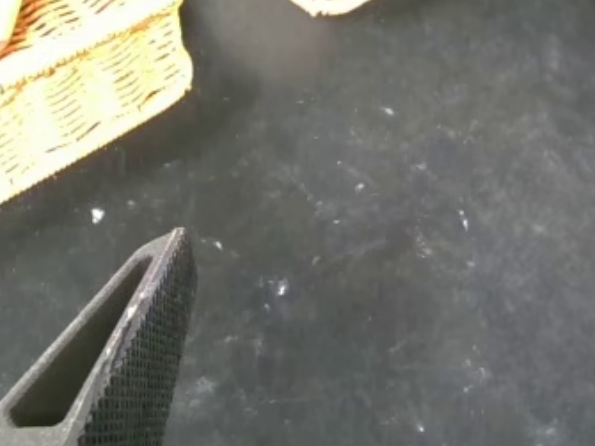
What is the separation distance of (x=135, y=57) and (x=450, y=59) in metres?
0.176

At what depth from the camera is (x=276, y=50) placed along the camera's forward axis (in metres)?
0.331

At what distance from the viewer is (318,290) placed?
267mm

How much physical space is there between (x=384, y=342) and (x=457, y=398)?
0.041 meters

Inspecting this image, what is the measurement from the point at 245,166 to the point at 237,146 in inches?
0.48

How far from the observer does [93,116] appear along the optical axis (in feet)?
0.907

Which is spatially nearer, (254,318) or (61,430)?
(61,430)

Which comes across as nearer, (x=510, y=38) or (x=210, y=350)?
(x=210, y=350)

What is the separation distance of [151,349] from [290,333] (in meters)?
0.160

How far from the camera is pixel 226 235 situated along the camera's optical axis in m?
0.277

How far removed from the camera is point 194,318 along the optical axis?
0.844ft

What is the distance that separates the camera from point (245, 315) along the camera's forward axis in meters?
0.259

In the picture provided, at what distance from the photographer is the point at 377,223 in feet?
0.938

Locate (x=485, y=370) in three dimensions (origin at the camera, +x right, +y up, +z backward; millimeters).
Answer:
(87, -68, -254)

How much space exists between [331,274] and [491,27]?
194 mm

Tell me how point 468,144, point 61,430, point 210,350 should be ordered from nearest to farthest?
point 61,430, point 210,350, point 468,144

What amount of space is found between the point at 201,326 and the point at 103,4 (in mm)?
185

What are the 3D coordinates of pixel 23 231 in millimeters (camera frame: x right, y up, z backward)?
(-121, -4, -270)

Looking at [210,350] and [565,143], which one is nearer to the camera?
[210,350]

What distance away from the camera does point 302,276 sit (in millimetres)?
270

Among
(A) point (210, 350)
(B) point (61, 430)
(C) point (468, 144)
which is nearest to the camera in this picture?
(B) point (61, 430)

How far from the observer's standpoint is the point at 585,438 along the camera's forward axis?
0.241m

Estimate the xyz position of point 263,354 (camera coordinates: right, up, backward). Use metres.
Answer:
(-0.014, -0.058, -0.252)
